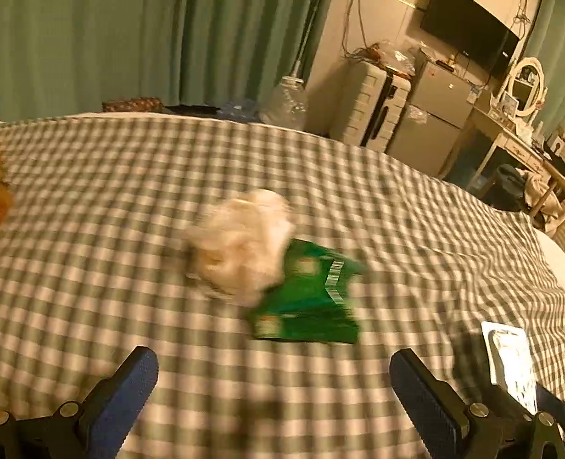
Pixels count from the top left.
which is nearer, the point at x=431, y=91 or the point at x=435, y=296 The point at x=435, y=296, I think.
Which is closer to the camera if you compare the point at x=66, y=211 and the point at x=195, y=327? The point at x=195, y=327 is closest.
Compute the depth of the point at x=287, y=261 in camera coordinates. Depth: 18.4 centimeters.
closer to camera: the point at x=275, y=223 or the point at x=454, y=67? The point at x=275, y=223 is nearer.
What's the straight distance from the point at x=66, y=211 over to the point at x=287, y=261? It's about 18.6 centimeters.
